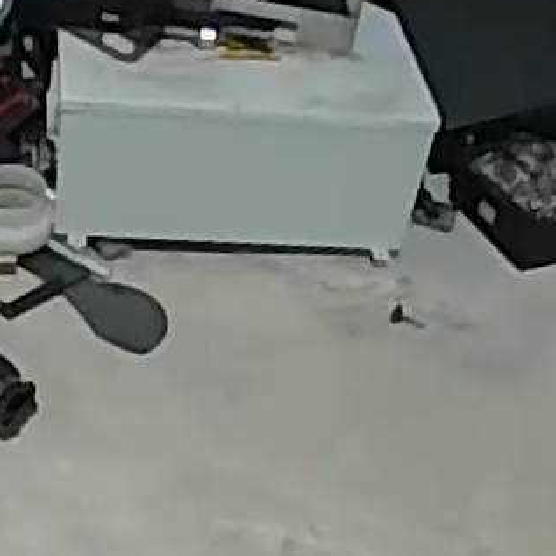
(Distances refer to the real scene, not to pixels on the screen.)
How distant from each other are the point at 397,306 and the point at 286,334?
0.469 ft

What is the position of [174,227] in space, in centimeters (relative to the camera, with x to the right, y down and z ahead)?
(-12.3, -6.0, 151.8)

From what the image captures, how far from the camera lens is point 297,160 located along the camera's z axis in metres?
1.498

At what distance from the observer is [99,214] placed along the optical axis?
1.493 meters

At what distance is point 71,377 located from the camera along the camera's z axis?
4.408 ft

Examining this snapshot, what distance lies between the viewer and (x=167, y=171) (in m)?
1.493

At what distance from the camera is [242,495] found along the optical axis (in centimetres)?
127.2

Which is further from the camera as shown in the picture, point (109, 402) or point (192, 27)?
point (192, 27)

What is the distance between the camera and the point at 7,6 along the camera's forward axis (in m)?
1.535

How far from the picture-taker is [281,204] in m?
1.518

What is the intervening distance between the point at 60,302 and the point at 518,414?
20.55 inches

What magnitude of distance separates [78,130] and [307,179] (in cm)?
27.1

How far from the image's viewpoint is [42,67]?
62.22 inches

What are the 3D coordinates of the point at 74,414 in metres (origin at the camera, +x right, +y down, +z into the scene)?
(-0.211, 0.141, 1.305)

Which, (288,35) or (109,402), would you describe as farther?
(288,35)

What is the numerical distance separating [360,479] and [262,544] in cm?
16.3

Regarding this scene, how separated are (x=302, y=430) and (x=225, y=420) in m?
0.084

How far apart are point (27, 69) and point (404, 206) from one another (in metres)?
0.499

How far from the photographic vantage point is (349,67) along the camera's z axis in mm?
1520

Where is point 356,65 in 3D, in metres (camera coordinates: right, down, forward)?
(0.088, -0.243, 1.527)
